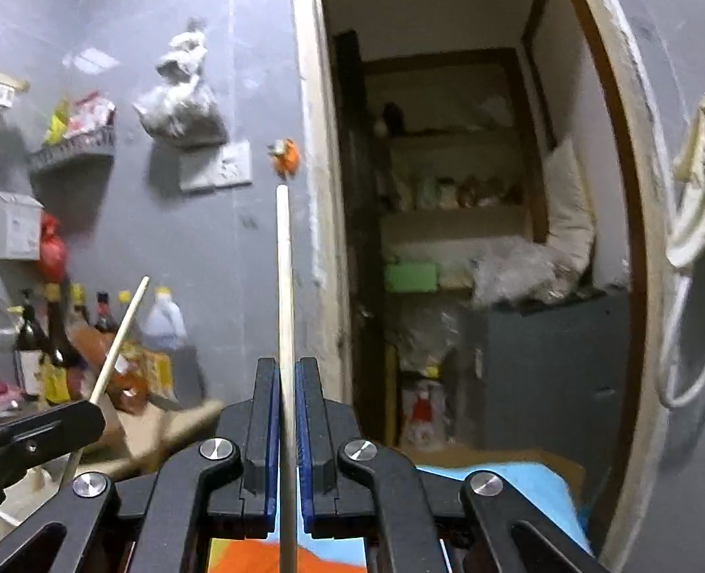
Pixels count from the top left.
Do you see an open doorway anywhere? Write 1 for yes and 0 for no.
1
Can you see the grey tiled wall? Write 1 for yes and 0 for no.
1
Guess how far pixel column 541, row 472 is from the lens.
16.5 inches
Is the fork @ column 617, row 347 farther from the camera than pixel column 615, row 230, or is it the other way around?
Fork not found
